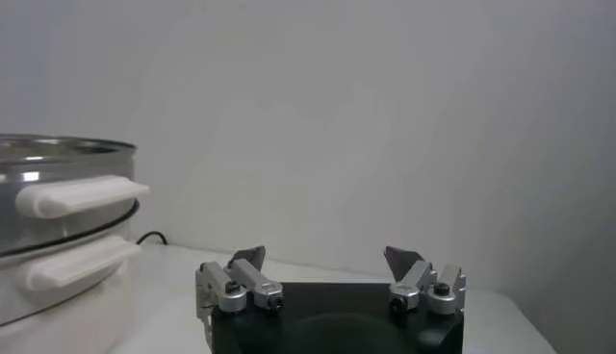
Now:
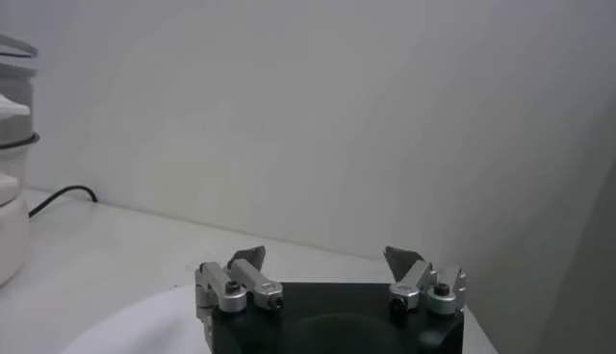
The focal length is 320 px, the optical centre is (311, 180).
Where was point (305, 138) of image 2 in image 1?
[357, 173]
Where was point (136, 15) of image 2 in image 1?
[195, 76]
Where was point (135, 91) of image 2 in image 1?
[197, 143]
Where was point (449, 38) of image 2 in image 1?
[489, 70]
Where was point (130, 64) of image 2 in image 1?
[192, 120]
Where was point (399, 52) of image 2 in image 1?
[442, 87]
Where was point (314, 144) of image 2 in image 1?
[366, 179]
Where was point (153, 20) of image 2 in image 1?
[210, 79]
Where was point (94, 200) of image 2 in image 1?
[165, 243]
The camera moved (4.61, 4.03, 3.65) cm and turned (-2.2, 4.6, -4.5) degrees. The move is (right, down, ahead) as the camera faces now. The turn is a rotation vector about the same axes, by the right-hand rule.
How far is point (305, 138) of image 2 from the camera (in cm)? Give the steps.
Same point in image 1: (357, 173)
Lens distortion: small
Corrected for the turn = (357, 173) rotated by (2.2, -4.6, 4.5) degrees = (332, 163)
Disparity in x = 332 - 305 = 27 px
Pixels from centre = 332 - 311 = 21 px
Depth = (focal length * move right - pixels from centre * move ahead) / disparity = (320 * 4.61 - 21 * 3.65) / 27 = (1475.2 - 76.65) / 27 = 1398.55 / 27 = 51.8 cm
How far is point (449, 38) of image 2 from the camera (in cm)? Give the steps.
Same point in image 1: (489, 70)
Lens distortion: small
Corrected for the turn = (489, 70) rotated by (2.2, -4.6, 4.5) degrees = (467, 74)
Disparity in y = 74 - 38 = 36 px
Pixels from centre = 74 - 180 = -106 px
Depth = (focal length * move down - pixels from centre * move ahead) / disparity = (320 * 4.03 - (-106) * 3.65) / 36 = (1289.6 - (-386.9)) / 36 = 1676.5 / 36 = 46.6 cm
